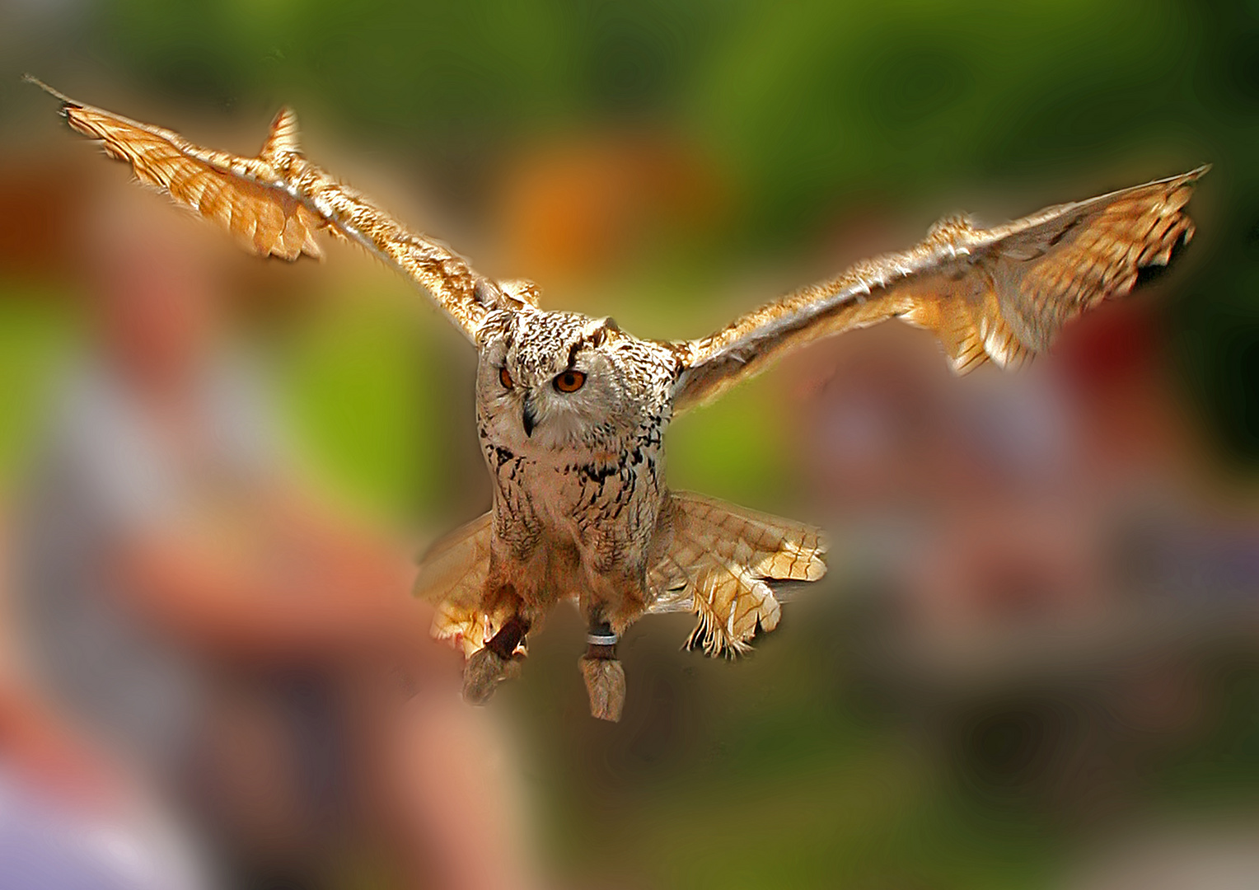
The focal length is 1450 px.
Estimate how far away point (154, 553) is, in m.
2.47
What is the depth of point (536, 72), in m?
2.44
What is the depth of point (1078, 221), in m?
1.85
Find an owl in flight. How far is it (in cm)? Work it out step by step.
Location: (631, 386)
Endpoints: (85, 131), (1186, 236)
Size in the image = √((1186 - 85)² + (236 - 131)²) = 1106 px
Real size ≈ 145.0 cm
Depth = focal length × real size / size in the image = 1450 × 145.0 / 1106 = 190.1 cm
